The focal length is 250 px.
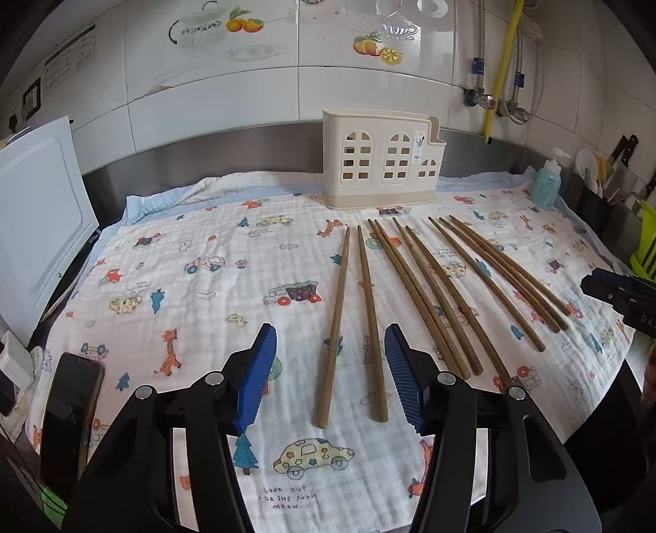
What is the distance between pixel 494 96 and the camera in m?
0.408

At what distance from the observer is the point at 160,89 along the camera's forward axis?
0.289 m

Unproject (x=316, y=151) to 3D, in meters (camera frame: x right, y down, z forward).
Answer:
(-0.027, -0.206, 0.428)

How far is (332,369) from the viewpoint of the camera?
17.9cm

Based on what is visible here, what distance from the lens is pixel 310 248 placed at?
292 millimetres

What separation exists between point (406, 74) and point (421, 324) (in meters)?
0.467

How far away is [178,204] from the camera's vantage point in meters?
0.388

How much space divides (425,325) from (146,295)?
0.291 meters

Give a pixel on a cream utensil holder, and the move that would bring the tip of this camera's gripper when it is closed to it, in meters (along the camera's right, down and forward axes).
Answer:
[381, 158], offset (0.071, -0.185, 0.196)

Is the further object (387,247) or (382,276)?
(387,247)

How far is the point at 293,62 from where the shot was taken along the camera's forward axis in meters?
0.332

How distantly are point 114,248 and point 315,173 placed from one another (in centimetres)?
38.1

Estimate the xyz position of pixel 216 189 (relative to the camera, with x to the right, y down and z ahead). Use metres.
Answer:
(-0.198, -0.131, 0.390)

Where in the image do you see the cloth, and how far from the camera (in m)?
(197,262), 0.267 m

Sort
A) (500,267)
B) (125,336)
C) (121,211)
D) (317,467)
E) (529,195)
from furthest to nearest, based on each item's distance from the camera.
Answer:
(529,195), (121,211), (500,267), (125,336), (317,467)

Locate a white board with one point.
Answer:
(37, 229)

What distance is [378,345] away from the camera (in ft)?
0.631

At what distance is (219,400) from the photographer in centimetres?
6.7

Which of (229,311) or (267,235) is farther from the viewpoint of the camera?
(267,235)

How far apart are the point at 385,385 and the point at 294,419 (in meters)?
0.070

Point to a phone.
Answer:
(70, 410)
